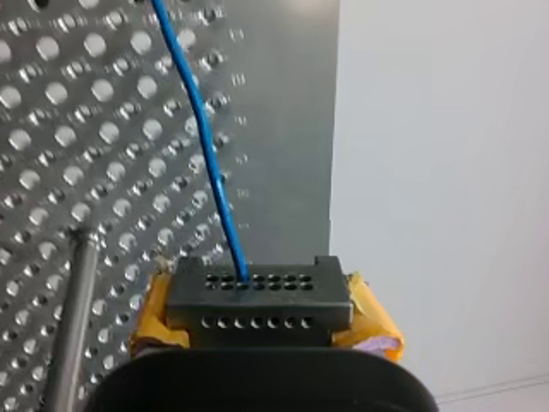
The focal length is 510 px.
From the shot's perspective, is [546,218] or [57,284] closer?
[57,284]

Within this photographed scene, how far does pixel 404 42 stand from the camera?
0.93m

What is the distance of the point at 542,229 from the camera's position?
1.23 meters

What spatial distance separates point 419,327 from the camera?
126.6cm

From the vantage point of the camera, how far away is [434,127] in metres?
1.04

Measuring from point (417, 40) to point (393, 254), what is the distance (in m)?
0.45

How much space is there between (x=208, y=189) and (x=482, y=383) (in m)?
1.37

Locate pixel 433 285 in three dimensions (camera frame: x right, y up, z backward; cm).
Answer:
(36.8, -18.6, -121.9)

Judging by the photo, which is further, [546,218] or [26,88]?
[546,218]

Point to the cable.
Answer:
[206,146]

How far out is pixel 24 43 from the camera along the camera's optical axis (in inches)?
8.62

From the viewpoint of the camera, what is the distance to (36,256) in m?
0.26

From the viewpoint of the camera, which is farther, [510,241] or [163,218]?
[510,241]

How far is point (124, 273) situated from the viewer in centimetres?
27.6

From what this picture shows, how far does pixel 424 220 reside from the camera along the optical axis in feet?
3.71

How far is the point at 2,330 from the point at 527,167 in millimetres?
1127

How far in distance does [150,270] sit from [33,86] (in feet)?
0.36

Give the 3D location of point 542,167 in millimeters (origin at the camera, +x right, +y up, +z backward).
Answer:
(583, 83, -1163)
